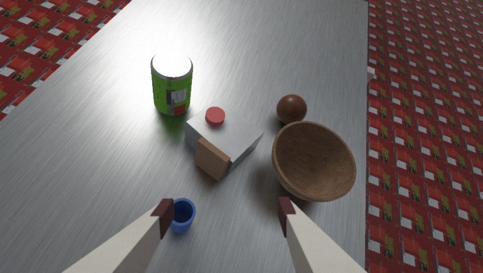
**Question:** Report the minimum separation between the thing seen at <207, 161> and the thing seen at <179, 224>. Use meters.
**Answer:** 0.08 meters.

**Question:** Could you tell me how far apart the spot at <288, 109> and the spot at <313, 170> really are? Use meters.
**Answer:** 0.13 meters.

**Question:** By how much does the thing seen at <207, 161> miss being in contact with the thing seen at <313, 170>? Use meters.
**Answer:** 0.07 meters.

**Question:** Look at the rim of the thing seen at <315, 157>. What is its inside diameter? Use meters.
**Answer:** 0.15 meters.

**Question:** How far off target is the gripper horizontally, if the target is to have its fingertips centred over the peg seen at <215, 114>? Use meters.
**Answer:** 0.24 meters.

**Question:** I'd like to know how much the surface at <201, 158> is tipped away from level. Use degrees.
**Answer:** 90 degrees.

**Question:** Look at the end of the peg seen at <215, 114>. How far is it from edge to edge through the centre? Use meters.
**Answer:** 0.04 meters.

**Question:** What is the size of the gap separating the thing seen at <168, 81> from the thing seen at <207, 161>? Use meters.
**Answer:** 0.11 meters.

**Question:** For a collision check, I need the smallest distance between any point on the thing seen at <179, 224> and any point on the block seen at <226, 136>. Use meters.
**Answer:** 0.09 meters.

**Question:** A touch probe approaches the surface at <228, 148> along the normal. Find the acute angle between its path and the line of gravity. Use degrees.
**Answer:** 0 degrees.

